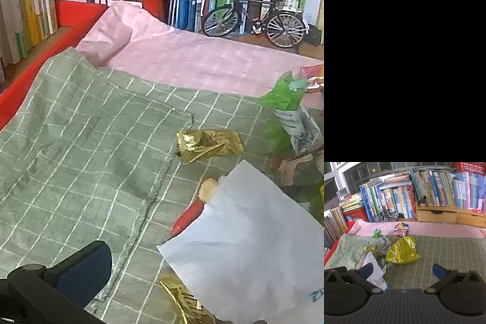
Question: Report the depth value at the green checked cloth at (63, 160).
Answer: ~42.5 cm

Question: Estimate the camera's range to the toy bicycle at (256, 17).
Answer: ~57.1 cm

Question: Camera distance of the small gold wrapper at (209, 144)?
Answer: ~41.6 cm

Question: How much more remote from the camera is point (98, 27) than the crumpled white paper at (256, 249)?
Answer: ~26.9 cm

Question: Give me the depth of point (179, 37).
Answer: ~60.0 cm

